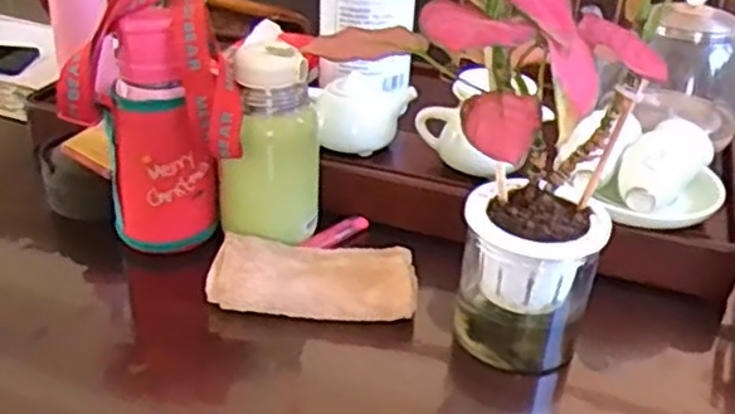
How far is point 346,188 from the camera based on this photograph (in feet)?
2.612

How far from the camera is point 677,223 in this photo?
27.88 inches

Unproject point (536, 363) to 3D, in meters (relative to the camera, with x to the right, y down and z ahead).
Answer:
(0.134, 0.124, 0.643)

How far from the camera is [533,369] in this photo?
25.41 inches

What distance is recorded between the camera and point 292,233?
0.741 meters

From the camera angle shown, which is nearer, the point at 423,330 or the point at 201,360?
the point at 201,360

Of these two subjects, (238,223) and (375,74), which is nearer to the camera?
(238,223)

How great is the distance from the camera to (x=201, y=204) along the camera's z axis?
2.419 ft

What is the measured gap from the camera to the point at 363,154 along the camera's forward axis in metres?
0.813

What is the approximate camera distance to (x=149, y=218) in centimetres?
72.2

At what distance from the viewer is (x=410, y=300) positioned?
66.8 centimetres

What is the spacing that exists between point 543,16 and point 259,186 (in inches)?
12.91

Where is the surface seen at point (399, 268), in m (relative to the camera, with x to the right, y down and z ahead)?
(0.027, 0.052, 0.676)

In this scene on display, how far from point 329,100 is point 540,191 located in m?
0.259

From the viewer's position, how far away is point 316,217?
2.478 ft

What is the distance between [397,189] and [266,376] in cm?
25.1

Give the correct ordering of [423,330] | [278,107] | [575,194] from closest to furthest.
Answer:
1. [575,194]
2. [278,107]
3. [423,330]

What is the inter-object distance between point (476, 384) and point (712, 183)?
0.285 metres

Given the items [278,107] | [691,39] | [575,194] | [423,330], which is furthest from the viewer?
[423,330]

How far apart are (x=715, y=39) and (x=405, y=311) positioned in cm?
42.2

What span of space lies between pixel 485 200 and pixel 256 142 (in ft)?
0.667

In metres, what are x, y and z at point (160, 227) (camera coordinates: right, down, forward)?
(-0.190, 0.019, 0.730)

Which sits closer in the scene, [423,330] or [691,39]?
[691,39]
